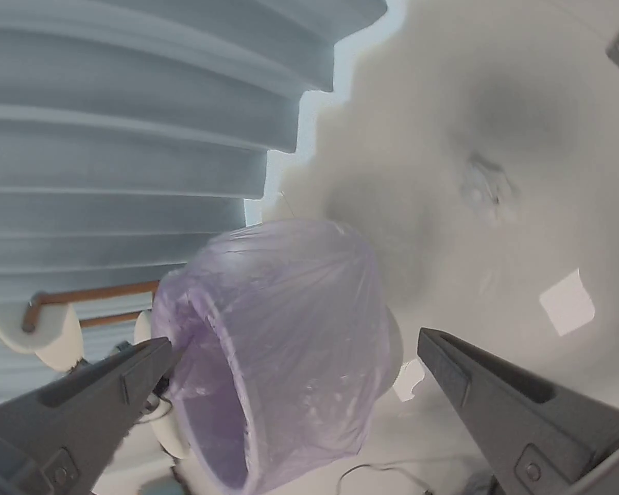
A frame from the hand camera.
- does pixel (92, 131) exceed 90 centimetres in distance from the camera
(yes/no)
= No.
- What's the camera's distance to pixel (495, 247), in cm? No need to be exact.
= 41
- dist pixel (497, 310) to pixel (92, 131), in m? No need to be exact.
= 0.90
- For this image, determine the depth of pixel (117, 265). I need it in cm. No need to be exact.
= 79
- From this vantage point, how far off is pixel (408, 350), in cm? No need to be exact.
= 56
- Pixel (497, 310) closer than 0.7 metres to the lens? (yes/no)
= Yes.
